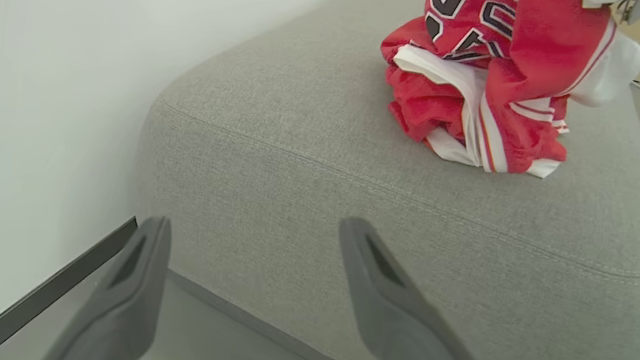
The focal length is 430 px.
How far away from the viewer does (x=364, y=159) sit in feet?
1.249

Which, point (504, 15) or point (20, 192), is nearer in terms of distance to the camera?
point (504, 15)

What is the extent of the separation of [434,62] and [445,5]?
47 millimetres

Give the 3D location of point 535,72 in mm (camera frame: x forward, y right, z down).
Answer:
(317, 152, -76)

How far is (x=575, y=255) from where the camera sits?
1.106 ft

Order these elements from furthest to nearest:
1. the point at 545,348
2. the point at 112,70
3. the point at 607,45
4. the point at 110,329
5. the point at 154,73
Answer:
the point at 154,73 → the point at 112,70 → the point at 545,348 → the point at 607,45 → the point at 110,329

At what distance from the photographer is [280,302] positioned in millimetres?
442

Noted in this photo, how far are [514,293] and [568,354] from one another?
0.062 meters

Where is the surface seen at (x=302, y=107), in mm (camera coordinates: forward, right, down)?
(417, -17, -70)

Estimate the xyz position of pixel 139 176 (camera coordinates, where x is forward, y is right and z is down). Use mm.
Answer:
(472, -209, -3)

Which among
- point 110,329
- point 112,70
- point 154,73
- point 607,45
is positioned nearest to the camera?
point 110,329

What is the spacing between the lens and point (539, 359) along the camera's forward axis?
0.353 m

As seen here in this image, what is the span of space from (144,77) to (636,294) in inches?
22.59

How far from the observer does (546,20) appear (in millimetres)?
306

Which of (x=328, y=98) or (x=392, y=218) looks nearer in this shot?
(x=392, y=218)

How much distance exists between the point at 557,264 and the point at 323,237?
0.180 m

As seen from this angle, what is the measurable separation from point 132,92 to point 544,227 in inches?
19.70

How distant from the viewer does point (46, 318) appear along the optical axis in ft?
1.751

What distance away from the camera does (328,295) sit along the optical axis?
0.408 metres

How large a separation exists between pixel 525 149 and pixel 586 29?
3.52 inches

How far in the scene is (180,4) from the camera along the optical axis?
0.570 m

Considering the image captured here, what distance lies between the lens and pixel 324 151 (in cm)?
38.8

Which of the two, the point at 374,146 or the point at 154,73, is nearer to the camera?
the point at 374,146
